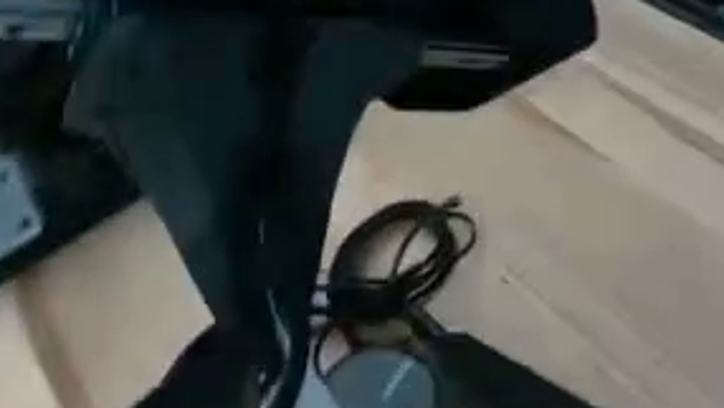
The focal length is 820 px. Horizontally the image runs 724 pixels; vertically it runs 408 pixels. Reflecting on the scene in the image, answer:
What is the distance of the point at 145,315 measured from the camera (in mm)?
463

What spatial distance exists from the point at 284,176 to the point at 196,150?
2.1cm

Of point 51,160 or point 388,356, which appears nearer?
point 388,356

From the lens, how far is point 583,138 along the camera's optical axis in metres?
0.485

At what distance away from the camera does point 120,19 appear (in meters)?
0.161

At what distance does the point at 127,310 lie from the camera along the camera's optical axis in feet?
1.533

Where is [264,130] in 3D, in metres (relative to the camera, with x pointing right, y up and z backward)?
(-0.022, 0.017, -0.185)

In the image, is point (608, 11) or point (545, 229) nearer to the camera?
point (545, 229)

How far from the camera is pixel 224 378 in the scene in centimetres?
8.6

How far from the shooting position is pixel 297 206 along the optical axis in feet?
0.605

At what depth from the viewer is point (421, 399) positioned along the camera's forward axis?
374mm

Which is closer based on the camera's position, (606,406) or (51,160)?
(606,406)

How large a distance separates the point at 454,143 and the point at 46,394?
0.278 m

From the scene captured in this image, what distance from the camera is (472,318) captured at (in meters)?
0.421

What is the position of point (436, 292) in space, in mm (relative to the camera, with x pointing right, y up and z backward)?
(38, -46, -435)

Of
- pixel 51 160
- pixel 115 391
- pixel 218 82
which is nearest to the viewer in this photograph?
pixel 218 82

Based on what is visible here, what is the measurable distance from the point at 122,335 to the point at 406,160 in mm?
197

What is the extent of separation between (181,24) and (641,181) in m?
0.345

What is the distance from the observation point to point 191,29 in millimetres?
167

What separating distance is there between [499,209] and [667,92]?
123 millimetres

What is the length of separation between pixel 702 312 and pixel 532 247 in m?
0.086

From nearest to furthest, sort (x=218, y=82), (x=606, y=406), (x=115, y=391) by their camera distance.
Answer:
(x=218, y=82), (x=606, y=406), (x=115, y=391)

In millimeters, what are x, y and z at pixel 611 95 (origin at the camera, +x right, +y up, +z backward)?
(145, 64, -501)
